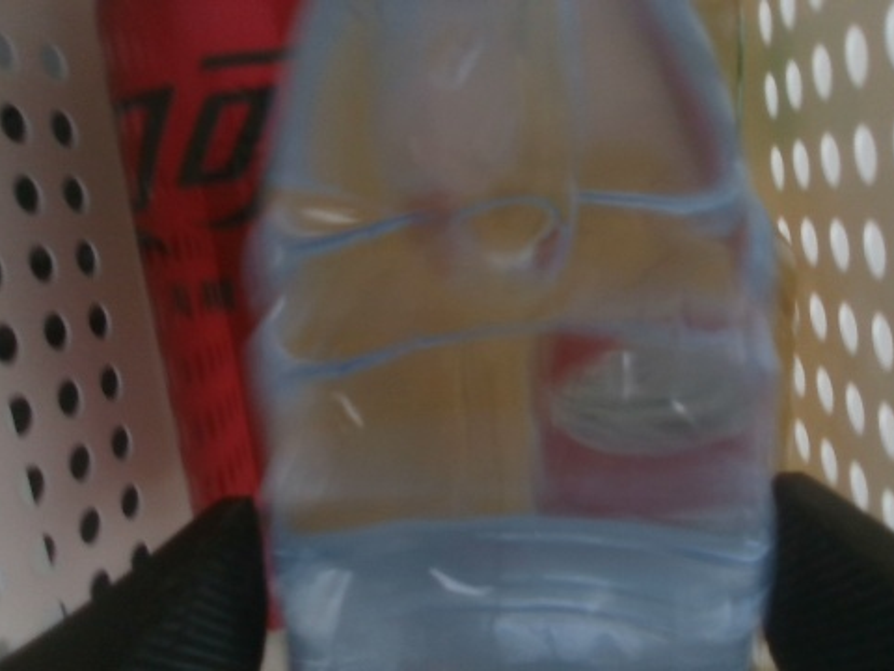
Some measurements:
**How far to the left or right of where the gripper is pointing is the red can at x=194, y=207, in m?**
0.076 meters left

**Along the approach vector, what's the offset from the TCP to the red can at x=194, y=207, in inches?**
approximately 4.0 inches

